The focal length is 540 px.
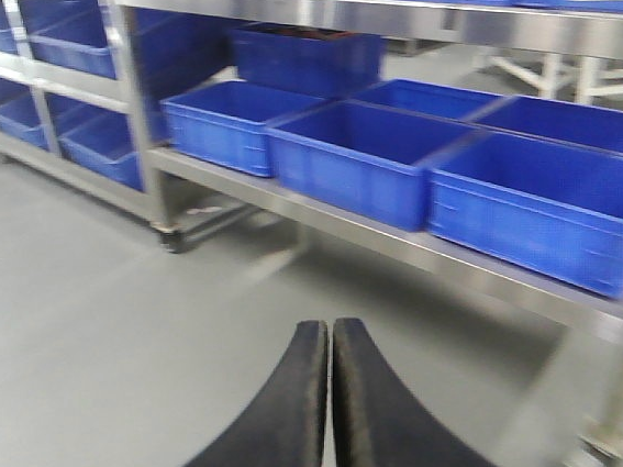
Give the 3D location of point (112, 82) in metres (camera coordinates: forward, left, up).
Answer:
(1.770, 0.638, 0.485)

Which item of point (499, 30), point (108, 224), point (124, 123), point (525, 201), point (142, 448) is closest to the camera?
point (499, 30)

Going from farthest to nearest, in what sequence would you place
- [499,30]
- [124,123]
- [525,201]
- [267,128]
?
[124,123], [267,128], [525,201], [499,30]

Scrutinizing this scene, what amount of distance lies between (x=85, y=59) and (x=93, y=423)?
117.0 centimetres

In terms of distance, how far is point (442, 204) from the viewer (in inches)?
46.37

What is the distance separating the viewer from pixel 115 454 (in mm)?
1210

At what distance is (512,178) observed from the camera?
1354 mm

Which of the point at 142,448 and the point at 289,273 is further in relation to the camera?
the point at 289,273

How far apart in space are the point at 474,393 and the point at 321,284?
612mm

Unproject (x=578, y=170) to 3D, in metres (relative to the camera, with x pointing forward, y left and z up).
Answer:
(1.241, -0.613, 0.144)

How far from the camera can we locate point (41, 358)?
4.893 ft

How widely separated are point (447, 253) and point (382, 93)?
82.5 cm

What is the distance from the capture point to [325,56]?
1.650m

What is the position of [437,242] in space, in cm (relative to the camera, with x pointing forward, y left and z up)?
(119.7, -27.9, -2.0)

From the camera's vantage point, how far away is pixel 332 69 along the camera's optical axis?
65.61 inches

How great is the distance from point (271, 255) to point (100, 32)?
3.637ft

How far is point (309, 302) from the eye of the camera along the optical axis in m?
1.672

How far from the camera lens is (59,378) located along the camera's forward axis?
1.422 meters

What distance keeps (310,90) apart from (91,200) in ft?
3.800

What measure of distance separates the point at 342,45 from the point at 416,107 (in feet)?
1.086

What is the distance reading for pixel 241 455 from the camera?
0.069 meters

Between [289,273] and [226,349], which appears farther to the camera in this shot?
[289,273]
